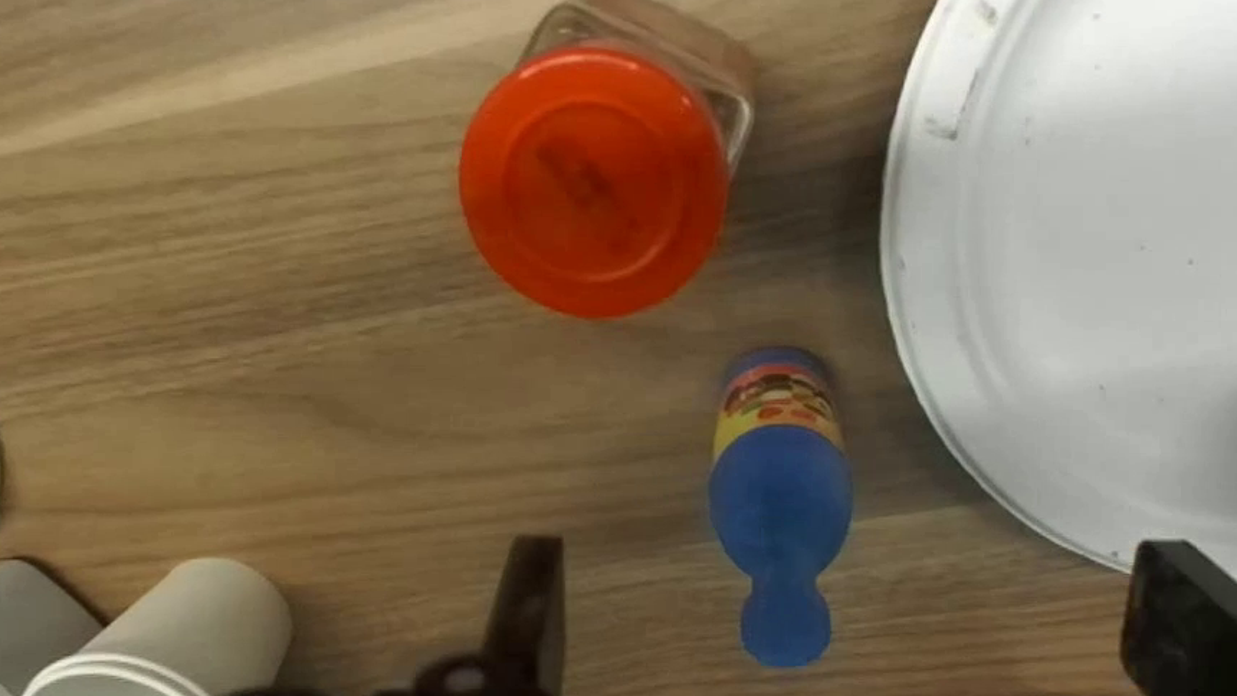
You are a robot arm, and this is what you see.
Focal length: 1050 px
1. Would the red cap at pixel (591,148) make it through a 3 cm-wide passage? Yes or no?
No.
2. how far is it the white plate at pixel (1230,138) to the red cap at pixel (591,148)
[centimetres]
I get 17.8 cm.
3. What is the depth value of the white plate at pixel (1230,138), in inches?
Somewhere near 10.1 in.
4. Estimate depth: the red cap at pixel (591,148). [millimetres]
I'd estimate 165 mm.
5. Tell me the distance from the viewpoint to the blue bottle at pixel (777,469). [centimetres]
The depth is 22.8 cm.
